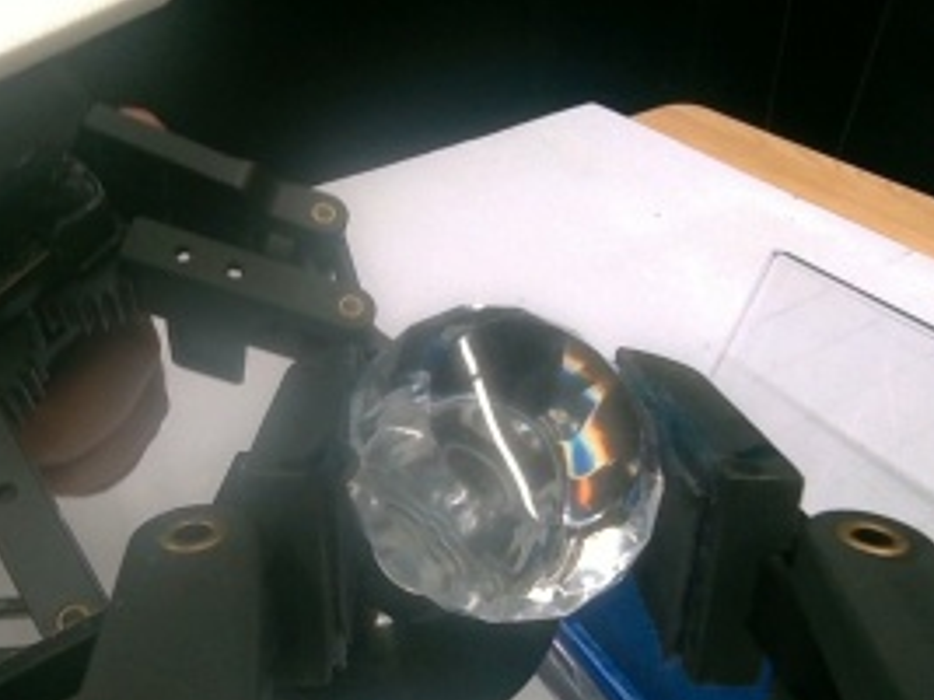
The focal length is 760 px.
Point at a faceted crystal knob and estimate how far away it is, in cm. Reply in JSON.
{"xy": [505, 481], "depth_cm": 8.5}
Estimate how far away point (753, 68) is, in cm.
133.4
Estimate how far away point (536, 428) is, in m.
0.088
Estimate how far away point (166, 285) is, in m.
0.143
